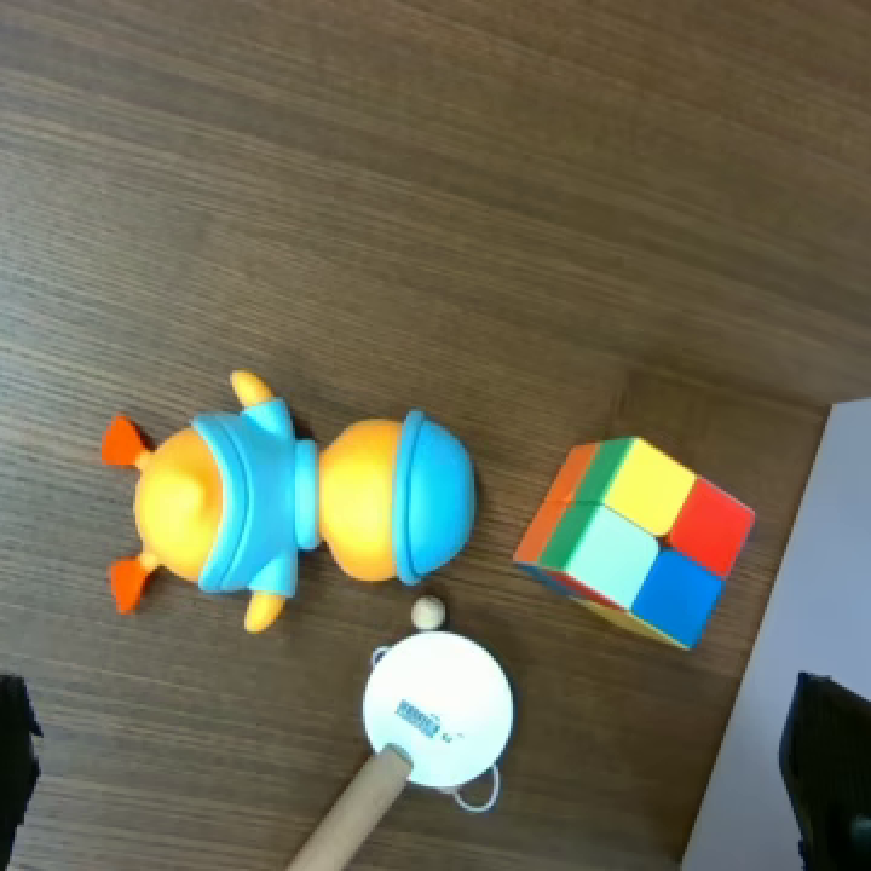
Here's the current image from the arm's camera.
Prompt: the wooden handle relative to the jaws, all three axes please
A) 1 cm to the left, 14 cm down, 11 cm forward
B) 1 cm to the left, 14 cm up, 11 cm forward
Response: A) 1 cm to the left, 14 cm down, 11 cm forward

Prompt: Check the distance from my fingertips to the colour cube.
A) 11 cm
B) 5 cm
C) 16 cm
D) 8 cm
Response: C) 16 cm

Prompt: Horizontal alignment with the blue-and-orange toy requires moving which way, left or right?
A) right
B) left
Response: B) left

Prompt: How far past the fingertips, in the pointing direction, is the blue-and-orange toy?
A) 4 cm
B) 22 cm
C) 7 cm
D) 12 cm
Response: D) 12 cm

